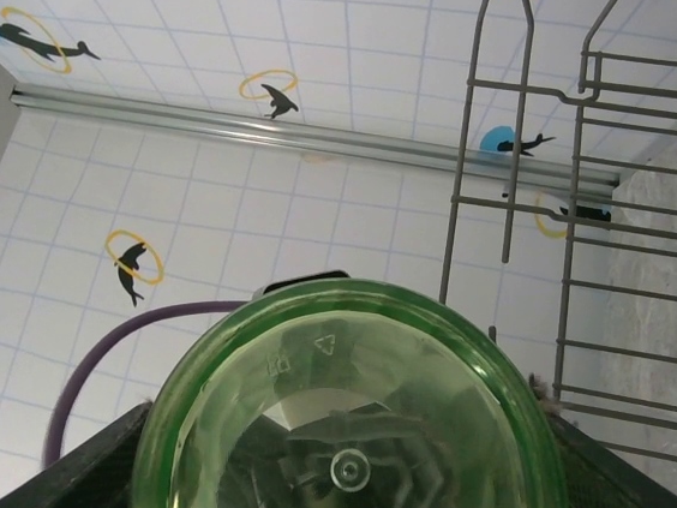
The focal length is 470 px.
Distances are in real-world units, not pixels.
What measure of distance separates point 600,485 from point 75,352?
0.754 metres

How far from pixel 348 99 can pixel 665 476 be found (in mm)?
539

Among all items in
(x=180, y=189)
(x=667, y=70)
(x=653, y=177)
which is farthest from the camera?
(x=180, y=189)

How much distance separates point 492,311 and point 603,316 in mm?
136

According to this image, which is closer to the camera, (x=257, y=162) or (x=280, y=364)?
(x=280, y=364)

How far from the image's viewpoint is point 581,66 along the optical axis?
345mm

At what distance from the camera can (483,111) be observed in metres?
0.604

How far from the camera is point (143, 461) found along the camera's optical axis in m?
0.076

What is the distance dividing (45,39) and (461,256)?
66.0 centimetres

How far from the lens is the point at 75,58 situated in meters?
0.668

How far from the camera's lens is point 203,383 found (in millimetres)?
82

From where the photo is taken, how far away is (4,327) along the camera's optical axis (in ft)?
2.265

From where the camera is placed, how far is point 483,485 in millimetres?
77

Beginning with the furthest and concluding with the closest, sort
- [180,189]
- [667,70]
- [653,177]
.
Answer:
1. [180,189]
2. [653,177]
3. [667,70]

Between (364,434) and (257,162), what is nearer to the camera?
(364,434)

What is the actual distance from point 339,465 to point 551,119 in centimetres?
61.1

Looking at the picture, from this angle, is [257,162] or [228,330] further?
[257,162]

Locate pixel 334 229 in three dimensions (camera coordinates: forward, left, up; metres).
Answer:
(0.707, 0.006, 0.036)

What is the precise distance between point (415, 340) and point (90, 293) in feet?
2.386

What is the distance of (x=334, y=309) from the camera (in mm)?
89

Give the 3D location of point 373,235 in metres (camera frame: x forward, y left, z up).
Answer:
(0.702, -0.052, 0.027)

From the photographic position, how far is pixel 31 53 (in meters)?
0.677

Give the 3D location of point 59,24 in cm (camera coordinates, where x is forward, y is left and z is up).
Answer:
(60.0, 36.3, 29.9)
